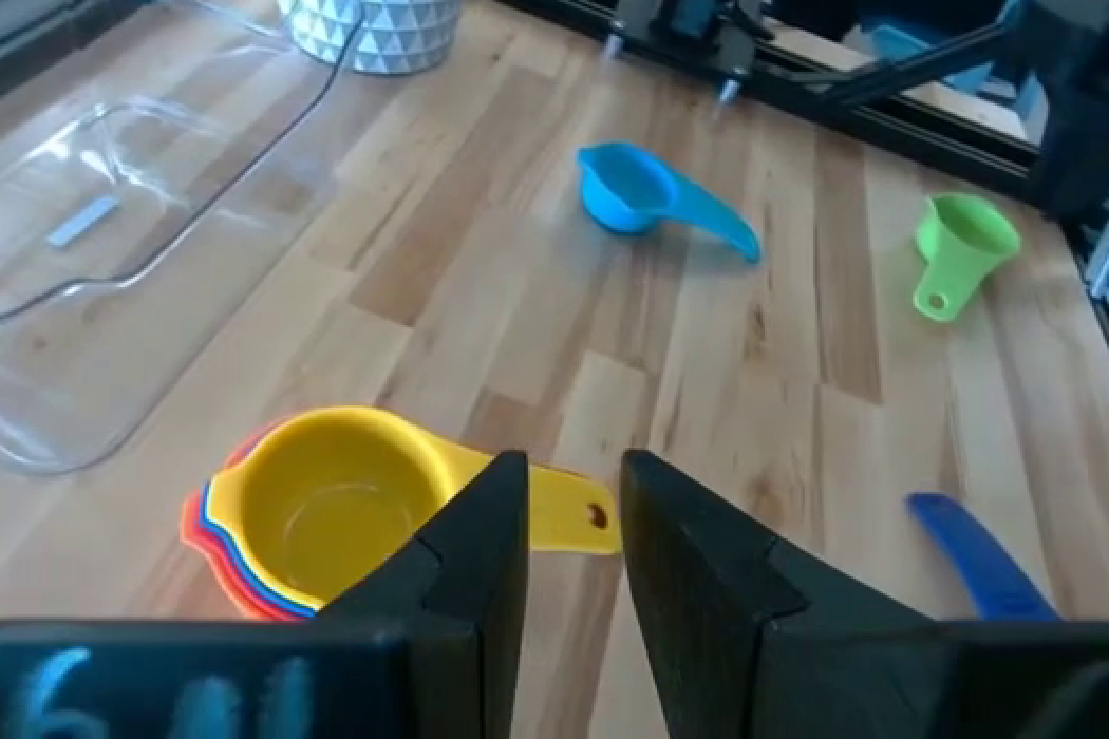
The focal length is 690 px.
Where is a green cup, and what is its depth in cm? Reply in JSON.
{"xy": [968, 241], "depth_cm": 48.6}
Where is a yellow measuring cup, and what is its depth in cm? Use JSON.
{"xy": [349, 476], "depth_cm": 25.3}
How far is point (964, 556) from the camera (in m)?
0.329
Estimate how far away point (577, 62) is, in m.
0.562
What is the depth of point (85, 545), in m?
0.257
